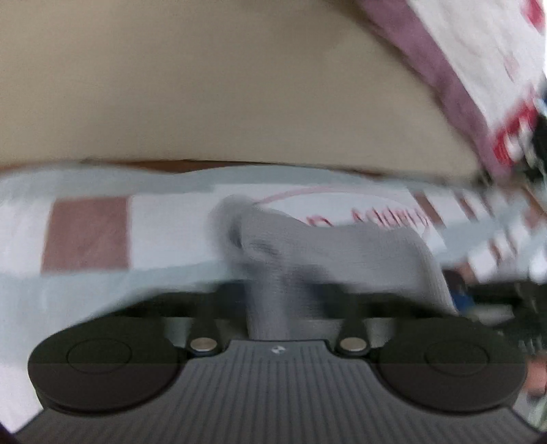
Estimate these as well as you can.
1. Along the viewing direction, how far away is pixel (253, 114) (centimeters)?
That's 21.2 cm.
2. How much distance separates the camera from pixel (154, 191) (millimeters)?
The depth is 159 mm.
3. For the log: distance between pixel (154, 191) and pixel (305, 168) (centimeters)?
14.1 cm
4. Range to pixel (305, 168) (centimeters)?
Around 24.1 cm.
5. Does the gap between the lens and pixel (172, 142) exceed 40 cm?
nope
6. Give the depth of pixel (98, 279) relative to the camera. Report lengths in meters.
I'd say 0.107 m.
